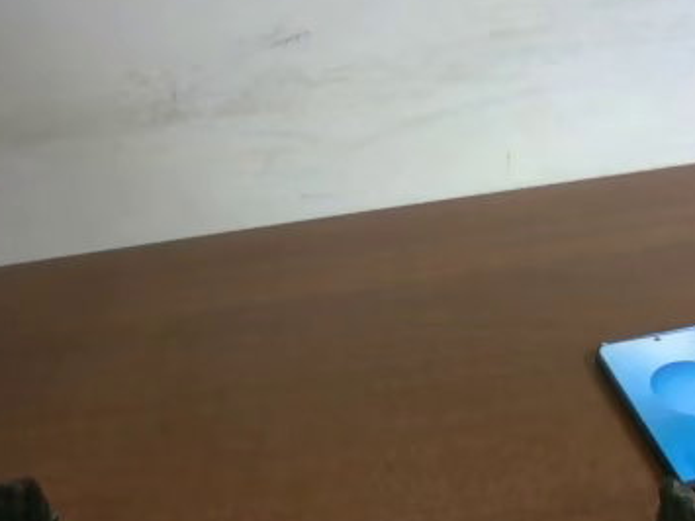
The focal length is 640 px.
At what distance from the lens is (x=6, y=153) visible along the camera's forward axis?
1.981 ft

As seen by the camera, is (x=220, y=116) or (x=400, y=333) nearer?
(x=400, y=333)

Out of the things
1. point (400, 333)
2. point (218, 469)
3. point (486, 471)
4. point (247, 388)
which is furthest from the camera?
point (400, 333)

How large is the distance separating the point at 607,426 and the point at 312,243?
32.6cm

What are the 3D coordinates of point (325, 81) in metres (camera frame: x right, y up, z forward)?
(-0.018, 0.158, 0.575)

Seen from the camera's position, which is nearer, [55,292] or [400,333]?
[400,333]

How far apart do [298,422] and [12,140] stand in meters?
0.413

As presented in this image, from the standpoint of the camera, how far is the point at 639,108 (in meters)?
0.586

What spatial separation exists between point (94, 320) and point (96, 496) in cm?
20.9

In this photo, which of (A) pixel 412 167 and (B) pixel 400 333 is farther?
(A) pixel 412 167

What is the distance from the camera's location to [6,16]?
0.550 meters

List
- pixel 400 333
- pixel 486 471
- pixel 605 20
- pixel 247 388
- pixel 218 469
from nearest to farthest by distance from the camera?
pixel 486 471, pixel 218 469, pixel 247 388, pixel 400 333, pixel 605 20

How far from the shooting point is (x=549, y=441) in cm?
32.5

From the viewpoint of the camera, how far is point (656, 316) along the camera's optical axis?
1.329ft

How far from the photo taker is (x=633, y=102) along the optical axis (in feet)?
1.914

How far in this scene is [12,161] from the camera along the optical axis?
60.7cm

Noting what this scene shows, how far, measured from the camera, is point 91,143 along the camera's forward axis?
1.967 feet

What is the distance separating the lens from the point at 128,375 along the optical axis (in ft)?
1.458

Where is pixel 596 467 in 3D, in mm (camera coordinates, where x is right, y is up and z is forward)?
(123, -102, 306)

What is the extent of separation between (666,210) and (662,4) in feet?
0.580

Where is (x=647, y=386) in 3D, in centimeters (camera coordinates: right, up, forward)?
(16.3, -6.9, 33.7)

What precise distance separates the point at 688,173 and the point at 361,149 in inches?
12.23

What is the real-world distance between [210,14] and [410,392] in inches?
14.43
